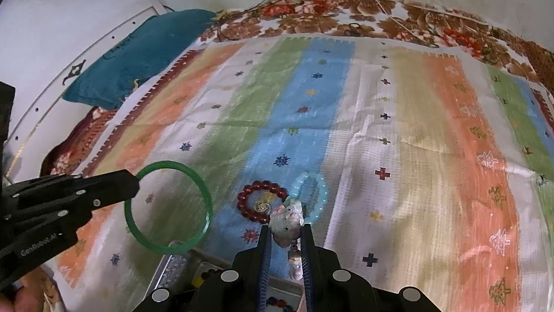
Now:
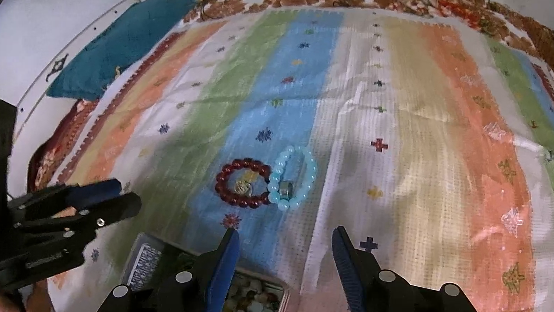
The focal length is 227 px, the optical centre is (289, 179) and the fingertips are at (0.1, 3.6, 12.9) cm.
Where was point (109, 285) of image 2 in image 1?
[129, 287]
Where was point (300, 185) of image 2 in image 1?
[312, 207]
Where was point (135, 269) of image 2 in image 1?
[163, 274]
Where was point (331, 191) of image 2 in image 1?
[339, 213]
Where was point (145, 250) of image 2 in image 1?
[173, 257]
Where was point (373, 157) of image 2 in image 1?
[376, 184]
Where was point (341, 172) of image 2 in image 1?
[348, 197]
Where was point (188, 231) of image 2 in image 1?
[210, 243]
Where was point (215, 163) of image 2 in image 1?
[236, 183]
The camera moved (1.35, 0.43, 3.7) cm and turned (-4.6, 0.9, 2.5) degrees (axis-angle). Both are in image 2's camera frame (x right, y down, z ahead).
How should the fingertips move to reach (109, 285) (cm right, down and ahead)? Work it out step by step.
Match in image 1: (129, 287)
Lens distortion: too large to triangulate
Estimated depth: about 19.8 cm
Right of the camera: about -23.1 cm
Down from the camera: about 13.5 cm
From the fingertips = (right, down, depth) - fingertips = (-23.1, 13.5, 19.8) - (0.1, 3.6, 12.9) = (-23.2, 9.9, 6.9) cm
Between the fingers? no
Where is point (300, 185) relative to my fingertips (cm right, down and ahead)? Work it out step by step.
Match in image 1: (312, 207)
Lens distortion: small
Corrected for the turn = (312, 207) rotated by (4.6, -0.9, -2.5) degrees = (309, 188)
Shift in x = 309 - 300 = 9 px, too small to triangulate
Estimated depth: about 23.6 cm
Right of the camera = (x - centre x) * depth / focal length = (300 - 289) * 23.6 / 227 = 1.1 cm
Down from the camera = (y - centre y) * depth / focal length = (185 - 179) * 23.6 / 227 = 0.6 cm
From the fingertips = (right, down, depth) - fingertips = (1.1, 0.6, 23.6) - (0.1, 3.6, 12.9) = (1.0, -3.0, 10.7) cm
Between the fingers? no
